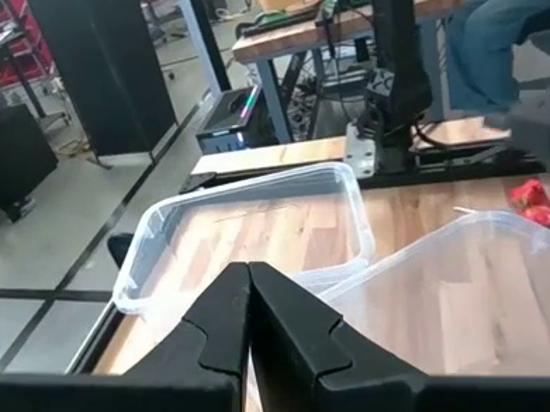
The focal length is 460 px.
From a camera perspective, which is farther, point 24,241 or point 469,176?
point 24,241

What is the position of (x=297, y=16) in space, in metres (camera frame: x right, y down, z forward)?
(0.083, -0.741, 1.802)

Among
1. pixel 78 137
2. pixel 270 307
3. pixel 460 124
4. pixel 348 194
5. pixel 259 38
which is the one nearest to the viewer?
pixel 270 307

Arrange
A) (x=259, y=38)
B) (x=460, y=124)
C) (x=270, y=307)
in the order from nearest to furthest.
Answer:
1. (x=270, y=307)
2. (x=460, y=124)
3. (x=259, y=38)

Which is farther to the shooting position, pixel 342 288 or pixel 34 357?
pixel 34 357

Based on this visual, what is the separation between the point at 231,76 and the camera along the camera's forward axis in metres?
3.81

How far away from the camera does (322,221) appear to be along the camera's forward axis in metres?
0.71

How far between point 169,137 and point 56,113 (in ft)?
6.32

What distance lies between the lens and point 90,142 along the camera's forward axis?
11.482 ft

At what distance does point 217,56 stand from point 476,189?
308.5 centimetres

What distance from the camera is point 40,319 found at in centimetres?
209.5

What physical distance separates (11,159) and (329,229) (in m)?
3.42

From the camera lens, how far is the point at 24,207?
10.645 ft

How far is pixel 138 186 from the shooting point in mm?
3067

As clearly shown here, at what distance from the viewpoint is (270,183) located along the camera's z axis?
58.2 cm

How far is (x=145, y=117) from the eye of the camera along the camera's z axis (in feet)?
10.88

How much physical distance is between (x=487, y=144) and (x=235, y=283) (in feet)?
2.35

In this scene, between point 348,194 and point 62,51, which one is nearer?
point 348,194

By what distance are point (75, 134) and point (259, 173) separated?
151.01 inches

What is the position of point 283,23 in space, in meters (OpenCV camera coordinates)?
(0.028, -0.714, 1.795)

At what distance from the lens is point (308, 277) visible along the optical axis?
1.305 feet

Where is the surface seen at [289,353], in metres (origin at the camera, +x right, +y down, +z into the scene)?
(0.002, 0.023, 0.072)

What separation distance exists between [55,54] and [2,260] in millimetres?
1530
